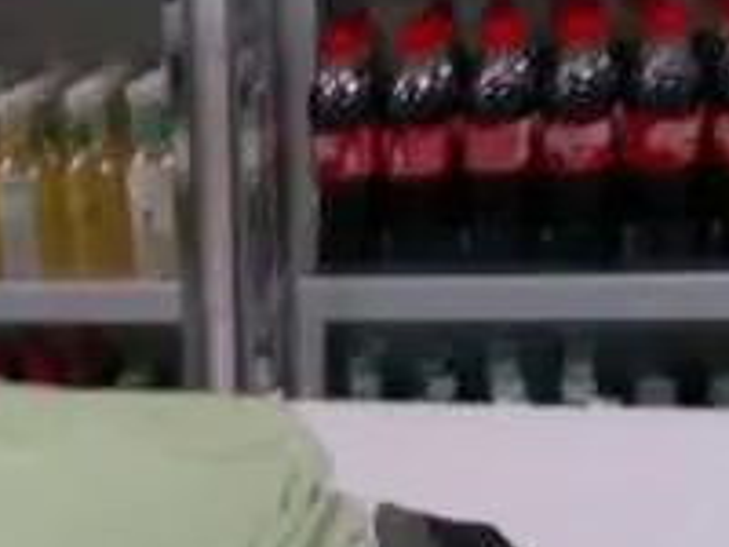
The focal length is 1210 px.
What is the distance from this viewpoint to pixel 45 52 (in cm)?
102.0

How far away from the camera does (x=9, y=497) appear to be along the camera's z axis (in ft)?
1.43

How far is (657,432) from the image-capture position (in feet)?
1.70

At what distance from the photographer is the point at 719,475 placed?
48.5 cm

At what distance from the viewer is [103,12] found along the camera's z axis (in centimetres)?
100.4

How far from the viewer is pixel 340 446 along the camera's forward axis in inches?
19.37
